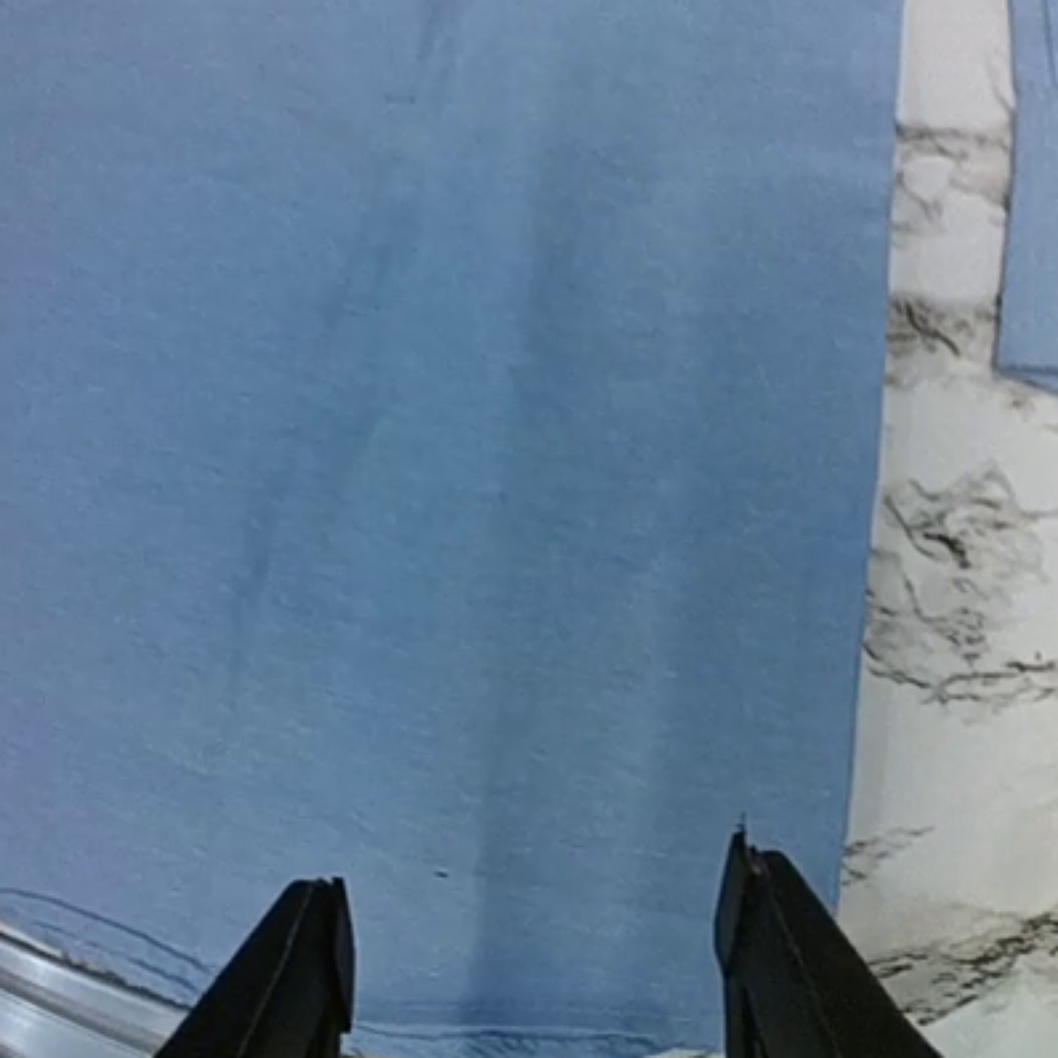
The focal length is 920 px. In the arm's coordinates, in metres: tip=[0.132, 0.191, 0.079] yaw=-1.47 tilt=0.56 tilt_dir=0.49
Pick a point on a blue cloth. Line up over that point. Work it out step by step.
Blue cloth: at (277, 280)
Going straight down, the gripper lands at: (595, 761)
Gap right in the image ≈ -0.063 m
Gap up in the image ≈ 0.093 m
Image right, in the arm's axes = (cos(yaw), sin(yaw)) = (cos(-1.47), sin(-1.47)) = (0.101, -0.995)
Image up, in the arm's axes = (-sin(yaw), cos(yaw)) = (0.995, 0.101)
Move = gap right × image right + gap up × image up = -0.063 × (0.101, -0.995) + 0.093 × (0.995, 0.101) = (0.086, 0.072) m
Target = tip + move = (0.132, 0.191) + (0.086, 0.072) = (0.218, 0.263) m
Distance to move = √(0.086² + 0.072²) = 0.112 m
Lined up before the move (within 0.02 m)? 0.112 ≥ 0.02, so no
